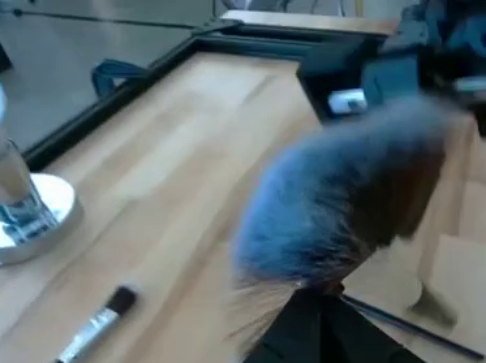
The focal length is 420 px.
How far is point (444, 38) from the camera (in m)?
0.185
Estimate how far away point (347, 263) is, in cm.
10.6
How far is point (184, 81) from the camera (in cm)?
56.6
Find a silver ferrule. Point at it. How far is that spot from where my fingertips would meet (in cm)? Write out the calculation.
Where the fingertips would meet: at (323, 311), depth: about 11.0 cm
Silver ferrule: at (99, 324), depth: about 29.1 cm
Ahead = object depth - fingertip depth = 29.1 - 11.0 = 18.1 cm
Right of the fingertips: about -13.8 cm
Down from the fingertips: about 4.1 cm
Straight-line distance = sqrt(ahead^2 + right^2 + down^2) = sqrt(18.1^2 + (-13.8)^2 + 4.1^2) = 23.1 cm
